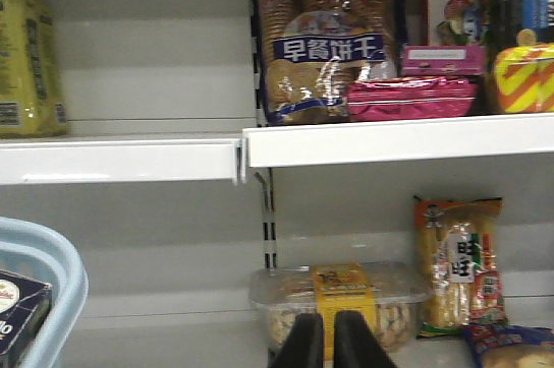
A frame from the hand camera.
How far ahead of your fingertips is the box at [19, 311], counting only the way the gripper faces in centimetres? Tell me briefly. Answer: Estimated 14.0 cm.
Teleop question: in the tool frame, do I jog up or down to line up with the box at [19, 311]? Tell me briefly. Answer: Shift down.
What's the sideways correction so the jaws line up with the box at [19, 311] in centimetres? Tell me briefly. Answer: Just about 16.3 cm left.
